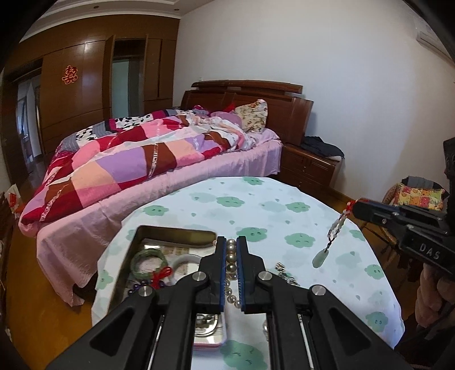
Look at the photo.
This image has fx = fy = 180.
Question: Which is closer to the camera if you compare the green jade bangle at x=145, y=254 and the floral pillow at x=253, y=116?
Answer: The green jade bangle

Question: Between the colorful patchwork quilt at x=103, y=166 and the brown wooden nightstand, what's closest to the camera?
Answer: The colorful patchwork quilt

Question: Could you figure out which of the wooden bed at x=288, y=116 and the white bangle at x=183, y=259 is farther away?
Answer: The wooden bed

